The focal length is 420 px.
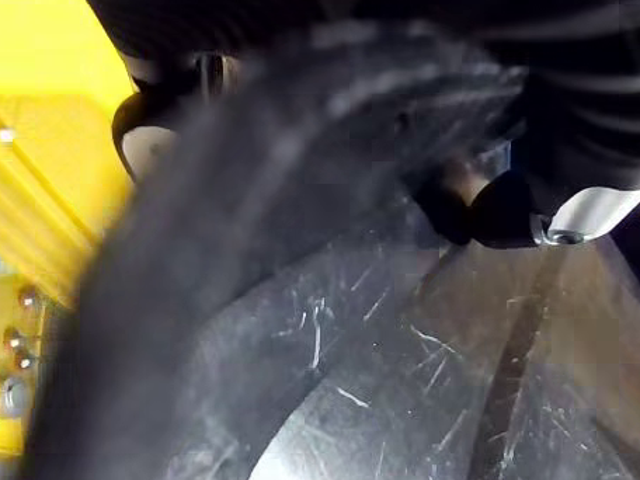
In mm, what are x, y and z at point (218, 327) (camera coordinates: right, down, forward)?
(-25, 22, 108)

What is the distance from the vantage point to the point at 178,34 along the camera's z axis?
87 mm

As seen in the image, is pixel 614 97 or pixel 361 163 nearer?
pixel 614 97

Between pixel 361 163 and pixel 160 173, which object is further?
pixel 361 163

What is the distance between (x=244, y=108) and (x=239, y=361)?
6.3 centimetres

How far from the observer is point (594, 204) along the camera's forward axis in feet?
0.294

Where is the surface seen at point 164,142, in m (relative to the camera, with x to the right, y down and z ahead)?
(-0.035, -0.022, 0.103)

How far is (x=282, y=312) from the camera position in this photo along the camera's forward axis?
0.409 ft

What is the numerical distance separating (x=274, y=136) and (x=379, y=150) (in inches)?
1.22

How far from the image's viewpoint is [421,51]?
8.2cm

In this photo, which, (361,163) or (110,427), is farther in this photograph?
(361,163)

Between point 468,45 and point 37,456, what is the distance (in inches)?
4.09

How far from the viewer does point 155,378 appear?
0.298ft

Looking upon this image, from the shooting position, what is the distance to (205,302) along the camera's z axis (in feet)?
0.342

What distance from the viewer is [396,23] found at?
0.246 feet

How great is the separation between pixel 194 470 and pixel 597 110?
108 mm

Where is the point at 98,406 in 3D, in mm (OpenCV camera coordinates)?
(-41, 31, 82)

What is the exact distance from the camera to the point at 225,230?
107 mm

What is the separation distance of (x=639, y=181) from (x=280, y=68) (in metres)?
0.075

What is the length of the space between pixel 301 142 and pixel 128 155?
42mm

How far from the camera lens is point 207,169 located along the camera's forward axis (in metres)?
0.098
